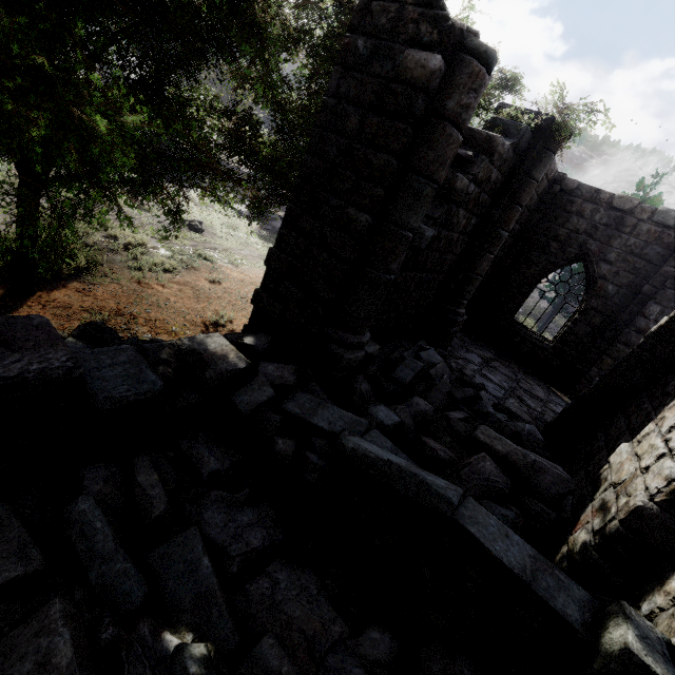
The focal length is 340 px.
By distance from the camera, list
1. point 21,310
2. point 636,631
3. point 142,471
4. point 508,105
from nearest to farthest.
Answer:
point 636,631 < point 142,471 < point 21,310 < point 508,105

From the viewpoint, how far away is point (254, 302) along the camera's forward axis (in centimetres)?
529

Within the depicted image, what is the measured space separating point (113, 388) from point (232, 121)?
6.78m

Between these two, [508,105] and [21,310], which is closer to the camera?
[21,310]

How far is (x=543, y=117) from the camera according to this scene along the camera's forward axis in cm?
685

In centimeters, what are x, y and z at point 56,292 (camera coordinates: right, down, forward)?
(-549, -88, 660)

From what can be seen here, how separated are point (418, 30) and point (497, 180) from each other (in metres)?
4.77

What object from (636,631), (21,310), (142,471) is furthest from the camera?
(21,310)

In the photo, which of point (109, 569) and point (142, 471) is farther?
point (142, 471)

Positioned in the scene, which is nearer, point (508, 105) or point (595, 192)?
point (508, 105)

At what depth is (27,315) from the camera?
2902 mm

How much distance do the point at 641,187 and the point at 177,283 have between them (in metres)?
28.8

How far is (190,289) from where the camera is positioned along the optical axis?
9.10 m

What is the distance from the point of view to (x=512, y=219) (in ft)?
27.0

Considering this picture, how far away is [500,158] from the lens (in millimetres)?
6719

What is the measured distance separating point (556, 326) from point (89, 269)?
37.5 m

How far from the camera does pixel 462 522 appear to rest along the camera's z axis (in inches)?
105

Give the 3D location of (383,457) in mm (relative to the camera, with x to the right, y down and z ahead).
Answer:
(408, 1065, 3002)

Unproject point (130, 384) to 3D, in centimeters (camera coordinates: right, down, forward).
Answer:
(-204, 46, 333)

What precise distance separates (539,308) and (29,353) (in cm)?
4485

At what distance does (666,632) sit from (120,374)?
486 cm

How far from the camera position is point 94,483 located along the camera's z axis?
3148 mm

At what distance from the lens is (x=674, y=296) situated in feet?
31.3
